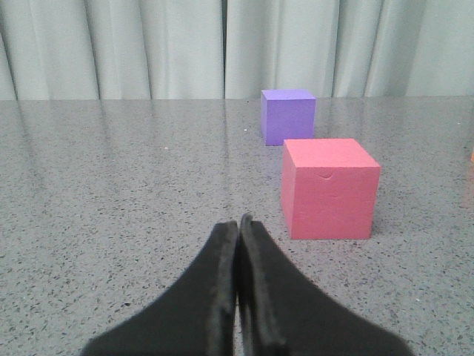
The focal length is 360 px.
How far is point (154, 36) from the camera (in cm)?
67.8
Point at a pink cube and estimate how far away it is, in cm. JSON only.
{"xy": [329, 174], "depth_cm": 25.2}
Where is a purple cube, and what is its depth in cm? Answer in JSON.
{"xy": [286, 116], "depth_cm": 44.9}
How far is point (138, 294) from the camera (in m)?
0.222
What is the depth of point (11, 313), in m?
0.209
